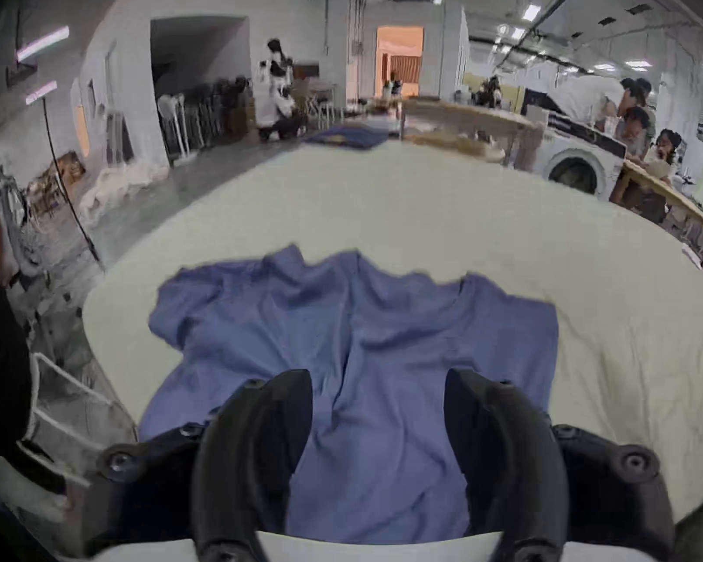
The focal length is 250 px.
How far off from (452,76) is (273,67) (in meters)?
4.128

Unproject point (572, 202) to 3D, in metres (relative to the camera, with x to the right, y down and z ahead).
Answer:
(0.728, -0.250, 0.572)

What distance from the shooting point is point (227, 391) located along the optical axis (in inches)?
8.40

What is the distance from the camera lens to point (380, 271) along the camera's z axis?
0.339m

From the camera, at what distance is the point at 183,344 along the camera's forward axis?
0.250m

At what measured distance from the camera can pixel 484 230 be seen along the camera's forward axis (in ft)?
1.379

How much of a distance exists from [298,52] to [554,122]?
5303mm

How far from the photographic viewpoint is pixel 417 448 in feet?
0.603

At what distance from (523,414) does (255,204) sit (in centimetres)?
54.3

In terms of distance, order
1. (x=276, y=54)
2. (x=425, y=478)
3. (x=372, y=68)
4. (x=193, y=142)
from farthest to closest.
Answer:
(x=372, y=68)
(x=193, y=142)
(x=276, y=54)
(x=425, y=478)

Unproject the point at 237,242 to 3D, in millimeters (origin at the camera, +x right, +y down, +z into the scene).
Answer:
(-196, -63, 396)

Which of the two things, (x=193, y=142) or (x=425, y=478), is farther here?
(x=193, y=142)

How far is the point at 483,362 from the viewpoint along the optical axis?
23.9cm

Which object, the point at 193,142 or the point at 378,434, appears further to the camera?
the point at 193,142

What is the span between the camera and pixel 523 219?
18.10 inches

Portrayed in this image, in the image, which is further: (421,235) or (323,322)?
(421,235)

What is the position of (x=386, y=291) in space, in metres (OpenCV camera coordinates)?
(0.043, 0.013, 0.305)

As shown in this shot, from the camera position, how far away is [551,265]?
0.347 m

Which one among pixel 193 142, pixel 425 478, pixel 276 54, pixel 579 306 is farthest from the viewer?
pixel 193 142

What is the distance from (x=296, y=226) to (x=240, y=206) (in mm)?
166

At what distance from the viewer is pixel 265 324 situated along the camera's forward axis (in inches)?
10.46

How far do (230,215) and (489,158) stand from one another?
5.002 ft

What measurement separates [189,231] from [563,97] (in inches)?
90.74
